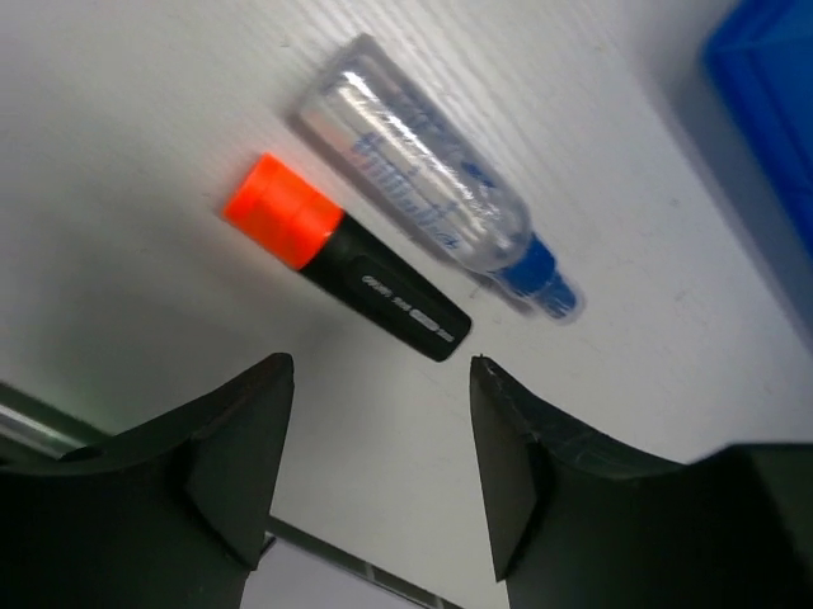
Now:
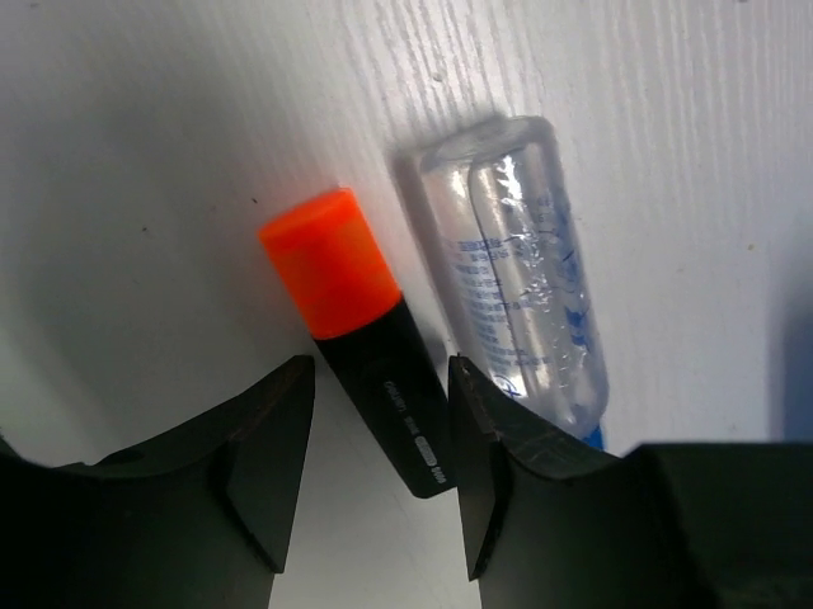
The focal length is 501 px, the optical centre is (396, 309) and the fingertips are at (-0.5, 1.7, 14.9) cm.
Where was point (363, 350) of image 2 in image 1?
[334, 261]
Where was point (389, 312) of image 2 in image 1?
[339, 226]
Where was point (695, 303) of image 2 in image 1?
[580, 114]
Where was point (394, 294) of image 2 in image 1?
[336, 211]
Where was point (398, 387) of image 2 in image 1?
[377, 279]
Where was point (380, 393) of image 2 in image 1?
[363, 288]
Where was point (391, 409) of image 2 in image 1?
[378, 296]
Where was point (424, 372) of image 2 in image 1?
[391, 258]
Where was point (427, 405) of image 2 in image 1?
[407, 283]
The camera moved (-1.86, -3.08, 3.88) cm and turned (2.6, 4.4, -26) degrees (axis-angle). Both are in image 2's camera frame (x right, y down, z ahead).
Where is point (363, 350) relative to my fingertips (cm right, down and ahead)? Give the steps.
In image 1: (334, 261)
Lens distortion: small
With the camera's turn undone = (334, 261) rotated by (-2.6, -4.4, 26) degrees = (319, 252)
Parallax in y = 252 − 350 = -98 px
Pixels from centre = 252 − 309 = -57 px
Depth = (focal length × move down − pixels from centre × move ahead) ÷ parallax = (501 × (-3.08) − (-57) × 3.88) ÷ (-98) = (-1543.08 − (-221.16)) ÷ (-98) = -1321.92 ÷ (-98) = 13.5 cm
Right of the camera = (x − centre x) × depth ÷ focal length = (363 − 396) × 13.5 ÷ 501 = -0.9 cm
Down from the camera = (y − centre y) × depth ÷ focal length = (350 − 309) × 13.5 ÷ 501 = 1.1 cm
Offset = (right, down, depth) − fingertips = (-0.9, 1.1, 13.5) − (-0.5, 1.7, 14.9) = (-0.4, -0.6, -1.4) cm
Would the fingertips close on that exact spot? maybe
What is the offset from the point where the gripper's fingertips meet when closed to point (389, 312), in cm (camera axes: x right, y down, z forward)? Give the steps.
In image 1: (339, 226)
Lens distortion: small
With the camera's turn undone = (339, 226) rotated by (-2.6, -4.4, 26) degrees = (339, 223)
Parallax in y = 223 − 312 = -89 px
Pixels from centre = 223 − 309 = -86 px
Depth = (focal length × move down − pixels from centre × move ahead) ÷ parallax = (501 × (-3.08) − (-86) × 3.88) ÷ (-89) = (-1543.08 − (-333.68)) ÷ (-89) = -1209.4 ÷ (-89) = 13.6 cm
Right of the camera = (x − centre x) × depth ÷ focal length = (389 − 396) × 13.6 ÷ 501 = -0.2 cm
Down from the camera = (y − centre y) × depth ÷ focal length = (312 − 309) × 13.6 ÷ 501 = 0.1 cm
Offset = (right, down, depth) − fingertips = (-0.2, 0.1, 13.6) − (-0.5, 1.7, 14.9) = (0.3, -1.6, -1.3) cm
Would the fingertips close on that exact spot? no
